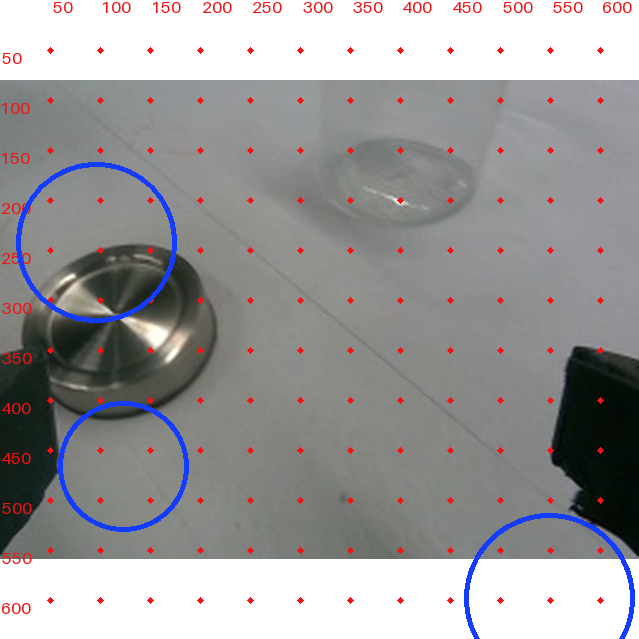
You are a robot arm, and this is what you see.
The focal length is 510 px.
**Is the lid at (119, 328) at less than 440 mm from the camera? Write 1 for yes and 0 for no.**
1

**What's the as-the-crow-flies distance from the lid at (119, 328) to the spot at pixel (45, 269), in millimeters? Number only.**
74

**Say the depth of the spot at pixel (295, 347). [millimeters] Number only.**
200

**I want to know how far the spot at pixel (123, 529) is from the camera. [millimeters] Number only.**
157

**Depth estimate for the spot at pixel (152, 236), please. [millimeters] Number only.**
239

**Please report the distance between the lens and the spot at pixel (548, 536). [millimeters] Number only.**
158

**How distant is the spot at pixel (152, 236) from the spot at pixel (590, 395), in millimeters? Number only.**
203

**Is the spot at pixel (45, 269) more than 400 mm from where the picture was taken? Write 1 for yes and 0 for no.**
0

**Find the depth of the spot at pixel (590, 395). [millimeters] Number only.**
87

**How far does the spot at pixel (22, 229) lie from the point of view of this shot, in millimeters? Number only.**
244

